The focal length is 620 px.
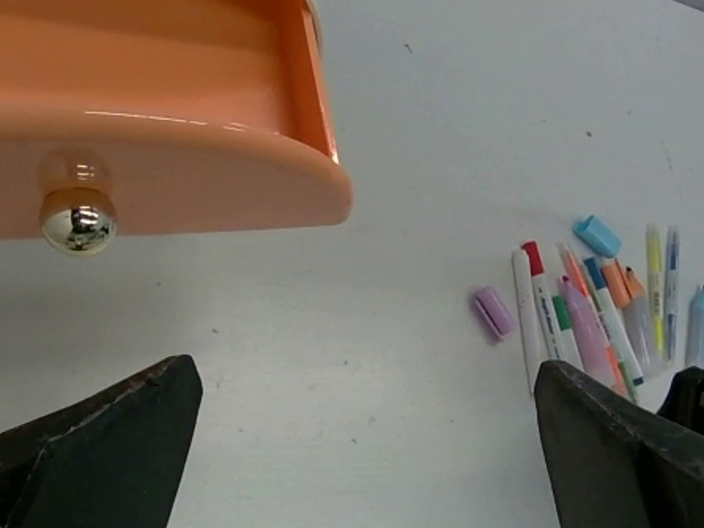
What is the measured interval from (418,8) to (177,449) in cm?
52.9

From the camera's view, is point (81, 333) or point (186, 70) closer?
point (186, 70)

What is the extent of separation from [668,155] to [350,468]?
0.492 meters

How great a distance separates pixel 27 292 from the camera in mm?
383

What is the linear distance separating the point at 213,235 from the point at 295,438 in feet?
0.495

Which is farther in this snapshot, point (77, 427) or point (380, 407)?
point (380, 407)

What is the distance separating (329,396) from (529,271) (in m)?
0.213

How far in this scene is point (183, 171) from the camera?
0.204 meters

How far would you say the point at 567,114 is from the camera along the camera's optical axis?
2.017ft

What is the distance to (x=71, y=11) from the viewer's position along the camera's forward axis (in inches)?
10.05

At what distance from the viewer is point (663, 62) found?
0.705m

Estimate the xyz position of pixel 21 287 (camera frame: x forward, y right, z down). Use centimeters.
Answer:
(38.2, -19.9, 1.5)

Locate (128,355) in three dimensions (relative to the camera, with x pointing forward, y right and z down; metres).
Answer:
(0.393, -0.140, 0.058)

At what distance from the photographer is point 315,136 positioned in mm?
259

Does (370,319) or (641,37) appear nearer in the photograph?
(370,319)

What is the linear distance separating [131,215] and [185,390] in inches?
4.08

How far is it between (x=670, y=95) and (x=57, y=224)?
2.270 feet

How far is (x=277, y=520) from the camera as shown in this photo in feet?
1.291

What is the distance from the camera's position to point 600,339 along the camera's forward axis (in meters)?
0.531

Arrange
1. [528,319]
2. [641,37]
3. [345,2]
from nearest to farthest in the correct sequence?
1. [528,319]
2. [345,2]
3. [641,37]

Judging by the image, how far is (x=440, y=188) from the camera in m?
0.526

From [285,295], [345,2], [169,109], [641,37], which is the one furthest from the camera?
[641,37]

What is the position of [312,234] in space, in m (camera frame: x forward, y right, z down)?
(0.467, -0.029, -0.022)
